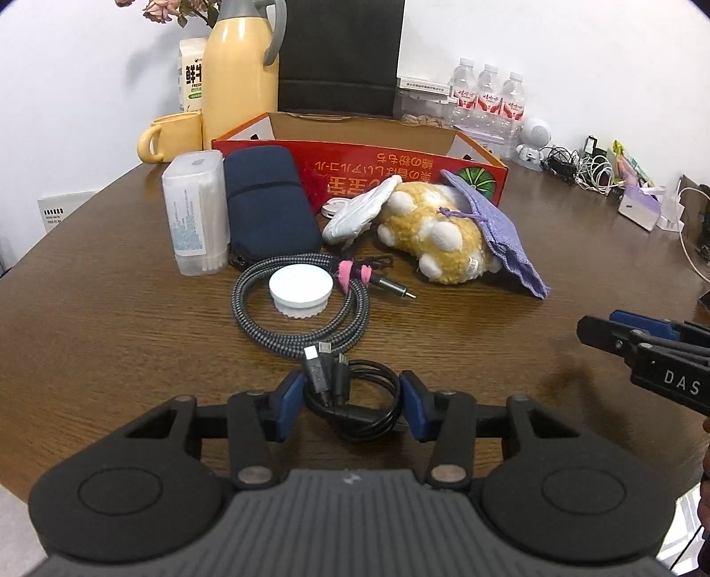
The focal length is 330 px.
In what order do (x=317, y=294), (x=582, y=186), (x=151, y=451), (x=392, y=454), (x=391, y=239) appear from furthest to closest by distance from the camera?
1. (x=582, y=186)
2. (x=391, y=239)
3. (x=317, y=294)
4. (x=392, y=454)
5. (x=151, y=451)

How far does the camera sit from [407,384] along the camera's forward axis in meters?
0.129

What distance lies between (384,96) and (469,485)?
0.678 meters

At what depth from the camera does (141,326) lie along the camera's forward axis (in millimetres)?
191

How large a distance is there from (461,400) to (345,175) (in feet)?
0.951

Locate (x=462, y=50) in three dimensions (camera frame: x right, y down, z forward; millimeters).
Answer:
(253, -573, 586)

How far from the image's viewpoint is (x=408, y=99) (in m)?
0.566

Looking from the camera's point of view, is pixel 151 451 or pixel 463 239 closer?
pixel 151 451

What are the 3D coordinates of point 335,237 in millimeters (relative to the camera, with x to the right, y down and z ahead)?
(-14, -45, 252)

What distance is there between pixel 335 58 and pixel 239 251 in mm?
529

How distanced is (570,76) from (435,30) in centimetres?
37.9

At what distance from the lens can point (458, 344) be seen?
0.207m

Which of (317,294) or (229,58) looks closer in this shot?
(317,294)

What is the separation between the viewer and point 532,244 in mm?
339

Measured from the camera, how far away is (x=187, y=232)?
0.703ft

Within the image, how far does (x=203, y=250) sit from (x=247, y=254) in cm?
3.5

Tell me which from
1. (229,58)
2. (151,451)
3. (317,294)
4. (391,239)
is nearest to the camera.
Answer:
(151,451)

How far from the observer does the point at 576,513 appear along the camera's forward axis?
1.56 inches

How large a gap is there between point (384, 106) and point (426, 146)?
0.517 ft

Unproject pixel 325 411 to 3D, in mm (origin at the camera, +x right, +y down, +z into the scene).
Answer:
(-12, 50, 137)

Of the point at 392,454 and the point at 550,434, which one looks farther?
the point at 392,454

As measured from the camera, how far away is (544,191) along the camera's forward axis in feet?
1.781

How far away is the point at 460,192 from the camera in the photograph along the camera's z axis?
11.06 inches
